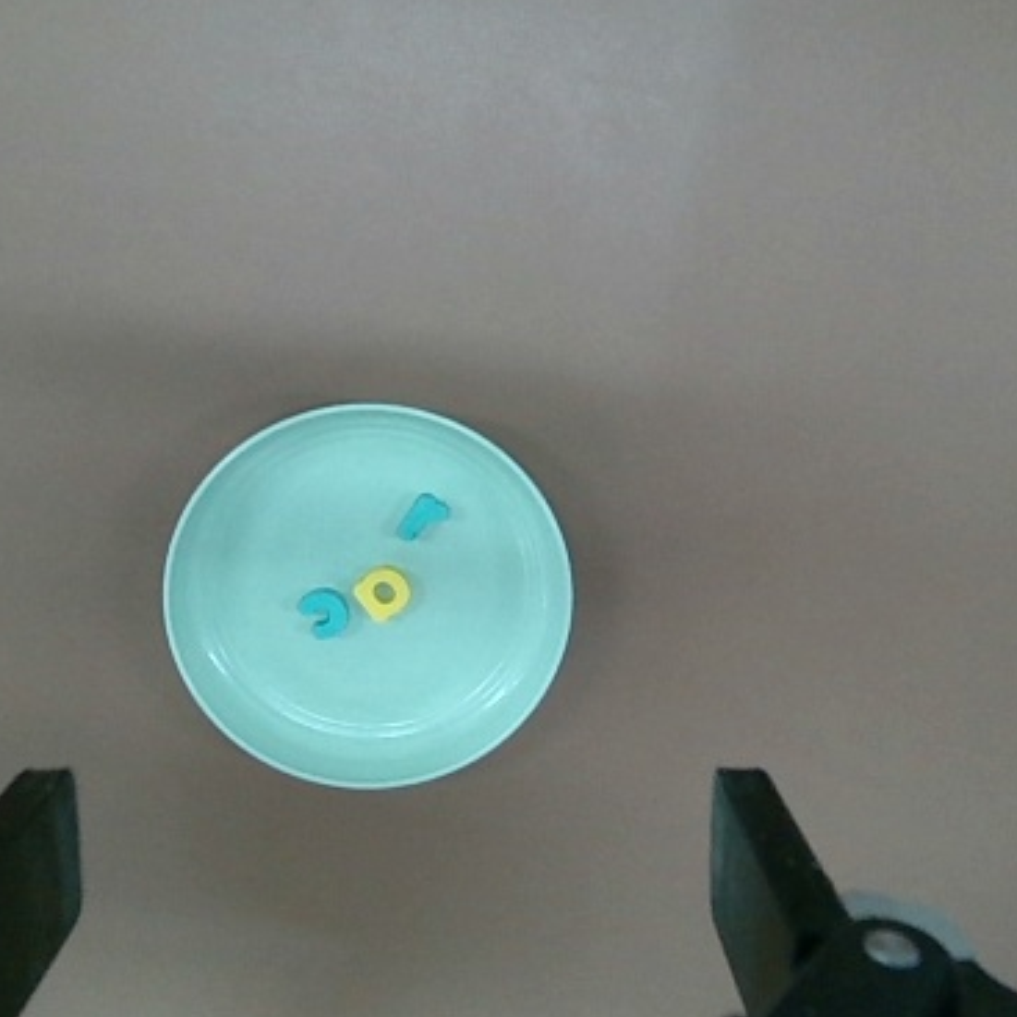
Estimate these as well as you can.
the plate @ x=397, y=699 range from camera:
55.1 centimeters.
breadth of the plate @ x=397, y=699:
19.8 centimeters.
